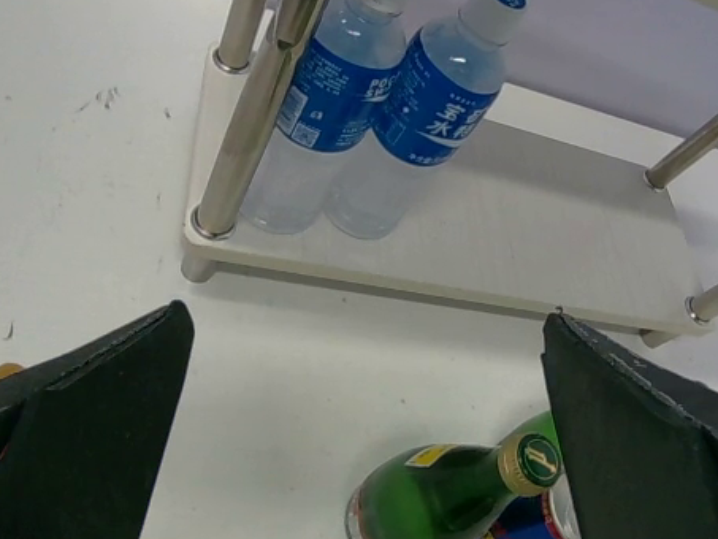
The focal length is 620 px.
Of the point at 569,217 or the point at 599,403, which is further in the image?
the point at 569,217

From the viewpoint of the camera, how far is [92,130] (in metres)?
0.502

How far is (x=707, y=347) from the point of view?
66.7 cm

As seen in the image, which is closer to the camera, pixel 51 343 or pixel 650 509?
pixel 650 509

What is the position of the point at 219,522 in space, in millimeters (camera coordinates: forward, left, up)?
(401, 88, -160)

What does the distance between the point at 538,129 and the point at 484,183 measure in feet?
0.737

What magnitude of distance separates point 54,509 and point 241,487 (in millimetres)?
339

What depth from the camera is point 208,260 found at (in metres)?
0.452

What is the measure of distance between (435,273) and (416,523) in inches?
7.74

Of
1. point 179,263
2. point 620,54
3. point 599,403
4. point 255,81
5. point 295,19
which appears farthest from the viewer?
point 620,54

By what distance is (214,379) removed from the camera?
444 millimetres

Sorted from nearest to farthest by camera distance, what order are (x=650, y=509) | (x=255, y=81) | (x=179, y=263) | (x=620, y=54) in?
(x=650, y=509) < (x=255, y=81) < (x=179, y=263) < (x=620, y=54)

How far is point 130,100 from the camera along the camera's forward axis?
530 mm

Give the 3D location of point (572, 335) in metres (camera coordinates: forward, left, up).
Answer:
(0.123, -0.043, -0.013)

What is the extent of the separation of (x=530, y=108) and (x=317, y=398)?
18.65 inches

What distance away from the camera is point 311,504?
42.8cm

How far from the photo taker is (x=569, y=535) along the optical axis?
0.341m

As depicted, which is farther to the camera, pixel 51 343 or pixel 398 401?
pixel 398 401

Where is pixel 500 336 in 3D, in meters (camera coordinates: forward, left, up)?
(0.560, -0.129, -0.061)

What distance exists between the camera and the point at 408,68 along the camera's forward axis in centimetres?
35.2

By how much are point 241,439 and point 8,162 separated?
0.266m

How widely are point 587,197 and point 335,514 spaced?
0.382 m

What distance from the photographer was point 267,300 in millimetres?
489
